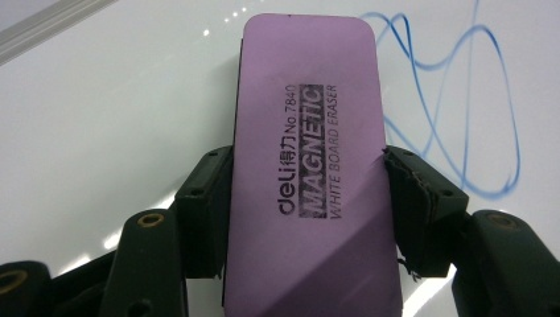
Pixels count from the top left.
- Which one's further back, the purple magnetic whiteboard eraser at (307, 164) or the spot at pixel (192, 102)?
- The spot at pixel (192, 102).
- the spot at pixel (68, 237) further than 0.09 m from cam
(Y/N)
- Y.
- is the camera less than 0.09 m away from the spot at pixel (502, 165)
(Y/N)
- N.
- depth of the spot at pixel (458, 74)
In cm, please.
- Approx. 13.7 cm.
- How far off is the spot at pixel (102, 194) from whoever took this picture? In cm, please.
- Approx. 11.9 cm.
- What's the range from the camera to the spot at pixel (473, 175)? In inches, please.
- Approx. 4.8 in.
